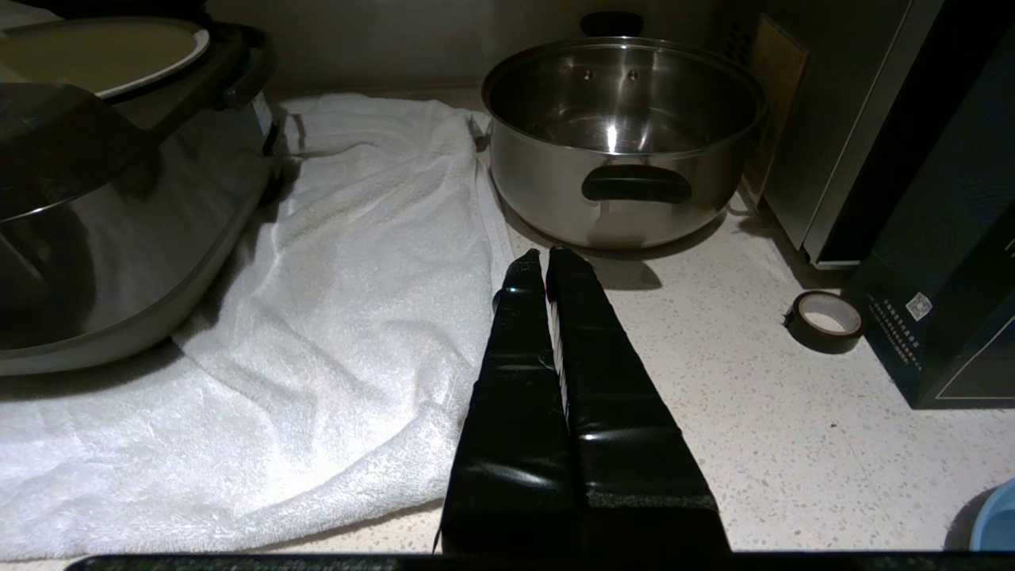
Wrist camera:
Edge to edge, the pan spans 21.2 centimetres.
